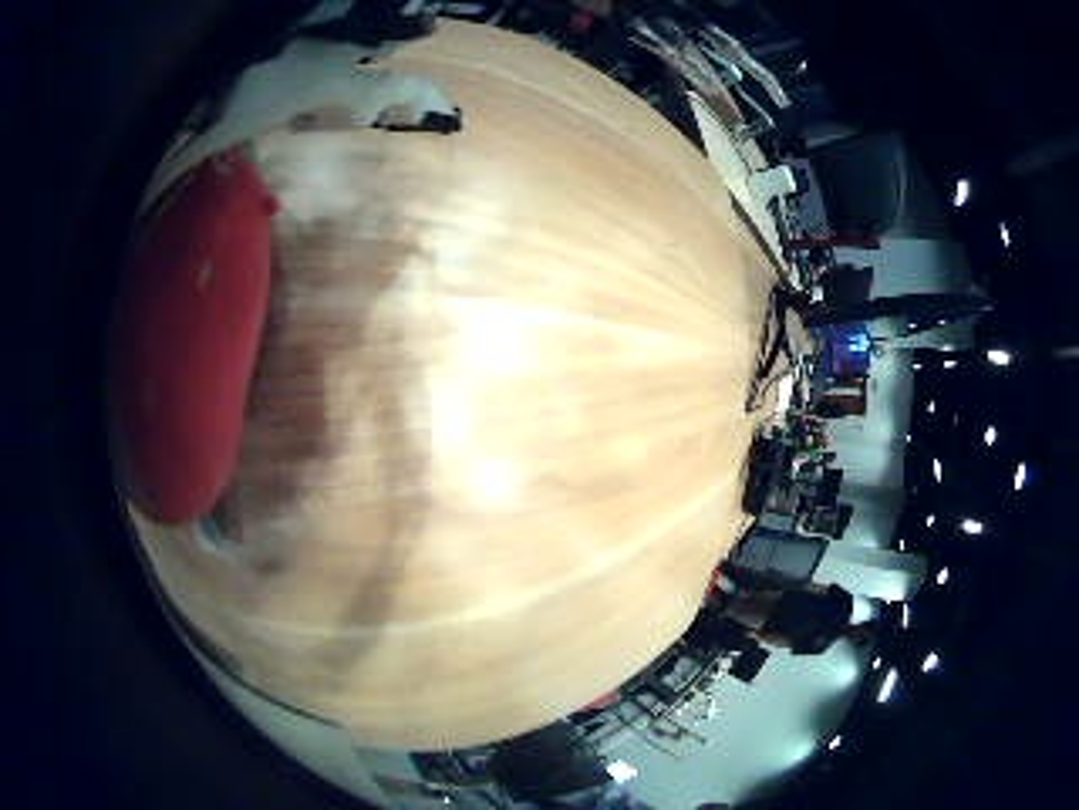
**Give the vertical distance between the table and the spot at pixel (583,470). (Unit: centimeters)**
0.0

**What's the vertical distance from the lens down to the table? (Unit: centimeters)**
10.9

